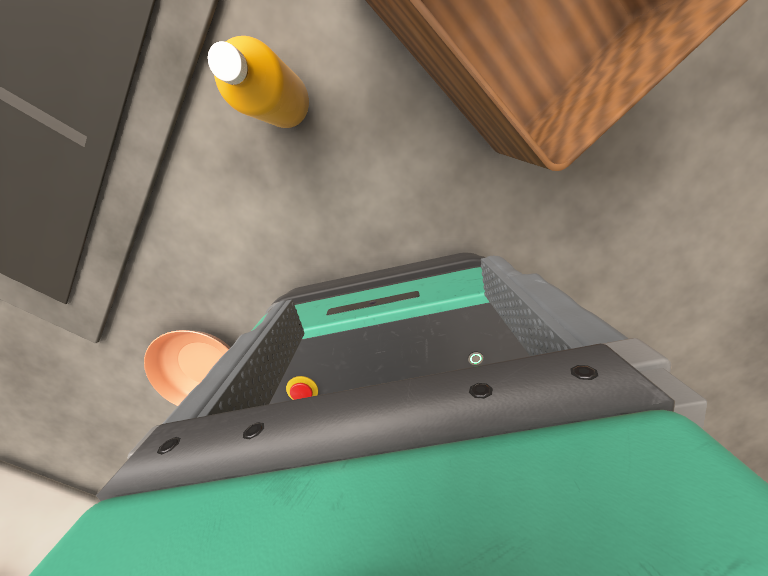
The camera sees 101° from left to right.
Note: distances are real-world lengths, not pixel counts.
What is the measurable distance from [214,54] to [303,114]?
20.6cm

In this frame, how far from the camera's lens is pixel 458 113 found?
1.848 ft

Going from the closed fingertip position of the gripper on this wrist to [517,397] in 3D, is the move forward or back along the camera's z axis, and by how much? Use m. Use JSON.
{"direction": "back", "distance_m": 0.124}

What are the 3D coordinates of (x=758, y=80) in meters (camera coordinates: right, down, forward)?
(0.642, -0.356, 0.541)

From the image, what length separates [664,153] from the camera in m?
0.583

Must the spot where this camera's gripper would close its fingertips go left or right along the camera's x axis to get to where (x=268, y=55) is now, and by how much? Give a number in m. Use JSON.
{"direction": "left", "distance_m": 0.148}

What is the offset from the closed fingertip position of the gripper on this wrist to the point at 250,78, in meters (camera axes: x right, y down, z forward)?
(-0.166, -0.262, 0.201)

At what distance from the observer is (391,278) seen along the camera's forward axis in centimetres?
56.1

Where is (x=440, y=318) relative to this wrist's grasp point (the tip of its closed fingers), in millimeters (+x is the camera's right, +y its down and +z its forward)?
(74, 36, 242)

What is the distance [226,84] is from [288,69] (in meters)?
0.102

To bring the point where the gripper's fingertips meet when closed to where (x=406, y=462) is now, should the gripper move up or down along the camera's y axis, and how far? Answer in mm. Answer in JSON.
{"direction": "down", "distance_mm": 24}

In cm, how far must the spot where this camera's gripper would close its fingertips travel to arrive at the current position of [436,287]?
29.2

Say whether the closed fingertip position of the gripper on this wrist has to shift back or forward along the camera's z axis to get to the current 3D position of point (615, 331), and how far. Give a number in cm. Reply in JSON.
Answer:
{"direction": "back", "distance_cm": 9.6}

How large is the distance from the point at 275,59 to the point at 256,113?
0.069m

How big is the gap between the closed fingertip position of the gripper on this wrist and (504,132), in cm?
36.3

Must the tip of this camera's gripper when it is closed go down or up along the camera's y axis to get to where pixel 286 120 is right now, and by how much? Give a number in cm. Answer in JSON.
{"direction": "up", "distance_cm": 27.6}

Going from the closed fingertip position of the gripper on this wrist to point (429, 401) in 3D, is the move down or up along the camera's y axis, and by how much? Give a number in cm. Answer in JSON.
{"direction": "down", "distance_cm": 1.8}

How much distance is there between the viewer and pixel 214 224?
638mm

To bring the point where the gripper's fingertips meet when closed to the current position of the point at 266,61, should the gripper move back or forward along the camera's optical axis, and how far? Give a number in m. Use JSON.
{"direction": "forward", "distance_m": 0.209}

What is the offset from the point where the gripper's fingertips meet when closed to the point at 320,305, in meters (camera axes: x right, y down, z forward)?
(-0.104, 0.022, 0.319)
